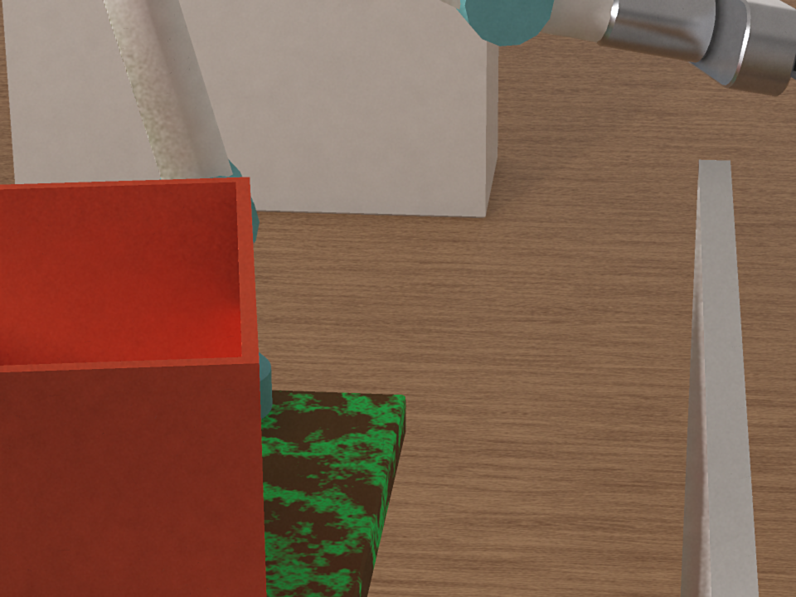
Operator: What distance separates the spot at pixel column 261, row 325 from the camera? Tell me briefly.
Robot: Its depth is about 3.82 m.
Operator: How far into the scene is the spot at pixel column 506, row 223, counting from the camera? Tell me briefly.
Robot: The camera is 4.23 m from the spot at pixel column 506, row 223.
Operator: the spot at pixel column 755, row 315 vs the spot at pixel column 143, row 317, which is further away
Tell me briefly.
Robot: I'd go with the spot at pixel column 755, row 315.
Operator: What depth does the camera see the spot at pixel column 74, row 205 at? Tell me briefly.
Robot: The spot at pixel column 74, row 205 sits about 1.38 m away.
